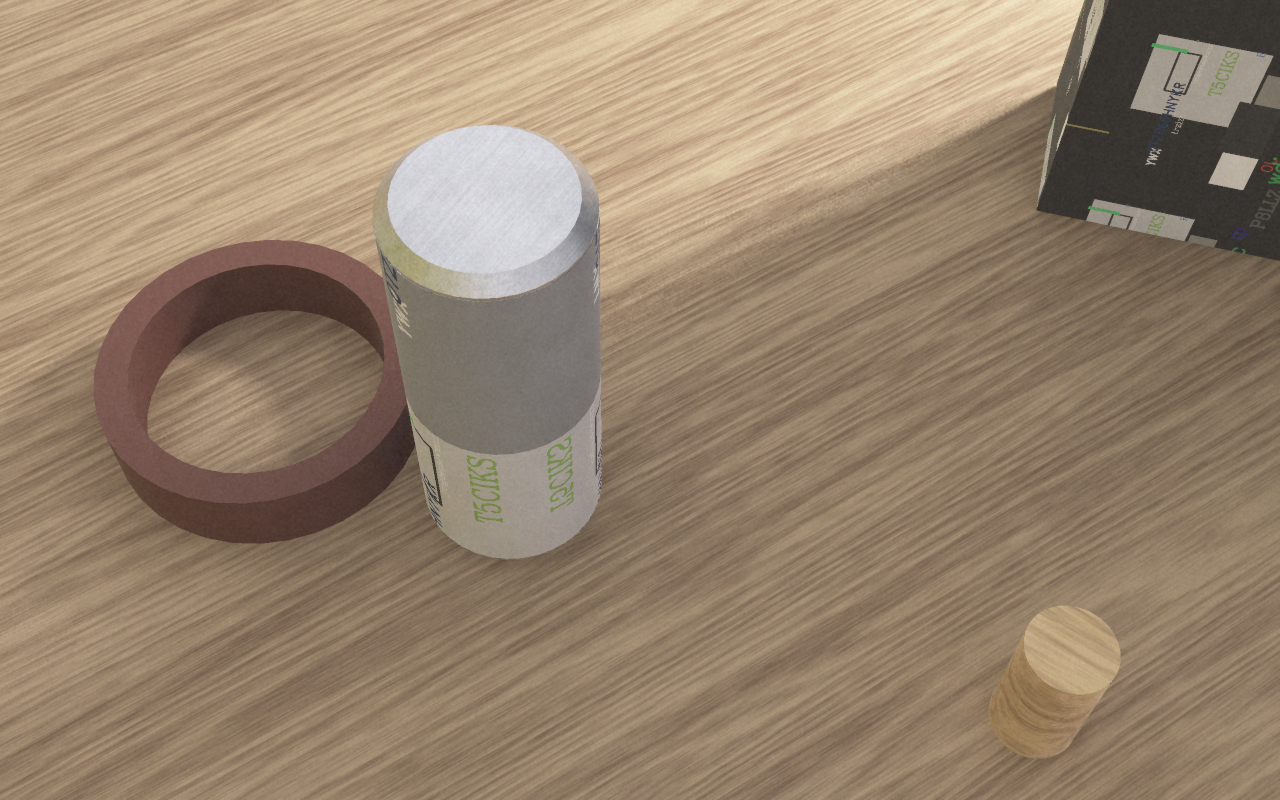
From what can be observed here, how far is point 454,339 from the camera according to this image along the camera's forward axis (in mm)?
368

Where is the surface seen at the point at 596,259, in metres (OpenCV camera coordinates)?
(-0.010, -0.033, 0.374)

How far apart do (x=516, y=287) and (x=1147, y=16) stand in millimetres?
225

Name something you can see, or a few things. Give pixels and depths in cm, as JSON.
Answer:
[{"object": "can", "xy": [497, 332], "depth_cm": 36.4}]

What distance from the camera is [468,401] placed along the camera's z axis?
38.9 cm

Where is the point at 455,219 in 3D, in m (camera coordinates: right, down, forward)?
(-0.042, -0.041, 0.361)

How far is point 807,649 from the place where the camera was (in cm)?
44.9

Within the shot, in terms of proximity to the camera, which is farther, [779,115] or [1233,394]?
[779,115]

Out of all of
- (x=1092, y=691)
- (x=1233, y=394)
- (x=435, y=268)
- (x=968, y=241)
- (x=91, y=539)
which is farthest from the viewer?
(x=968, y=241)

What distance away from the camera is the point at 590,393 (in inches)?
16.26

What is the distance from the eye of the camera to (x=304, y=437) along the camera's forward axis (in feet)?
1.592

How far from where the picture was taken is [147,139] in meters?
0.552

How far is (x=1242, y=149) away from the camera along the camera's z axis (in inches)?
19.44

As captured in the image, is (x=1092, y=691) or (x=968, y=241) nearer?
(x=1092, y=691)

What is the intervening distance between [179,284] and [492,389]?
5.98 inches

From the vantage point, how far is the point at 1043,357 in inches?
19.95

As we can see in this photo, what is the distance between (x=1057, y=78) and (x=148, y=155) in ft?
1.072

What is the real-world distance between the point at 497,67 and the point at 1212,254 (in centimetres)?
25.9
